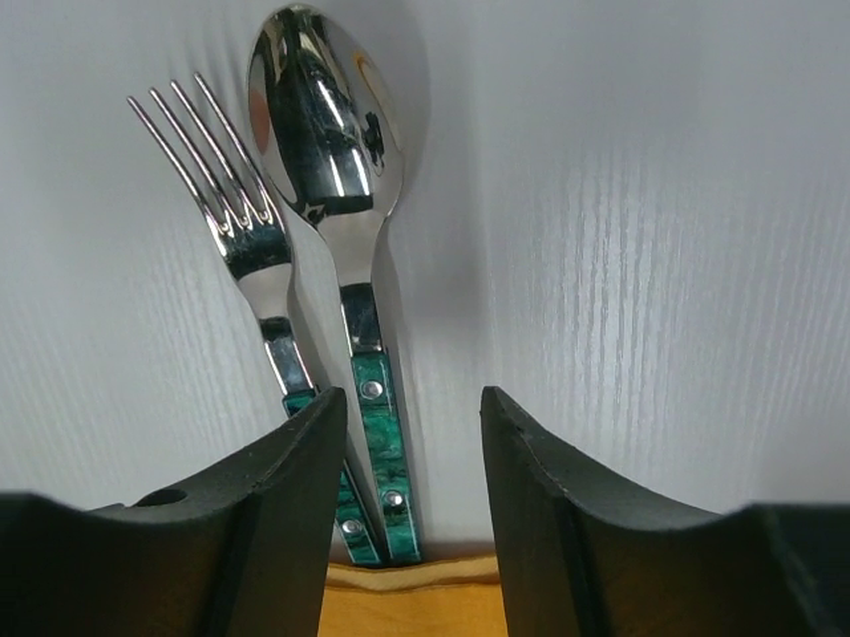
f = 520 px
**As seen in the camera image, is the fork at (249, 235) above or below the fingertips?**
The fork at (249, 235) appears above the fingertips in the camera image.

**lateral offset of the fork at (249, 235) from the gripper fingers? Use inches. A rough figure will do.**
About 2 in left, I think.

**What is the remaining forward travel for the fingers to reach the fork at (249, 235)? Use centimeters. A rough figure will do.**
5 cm in the pointing direction.

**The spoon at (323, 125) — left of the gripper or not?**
yes

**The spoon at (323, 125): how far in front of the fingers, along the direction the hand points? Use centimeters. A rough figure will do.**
4 cm from the fingertips.

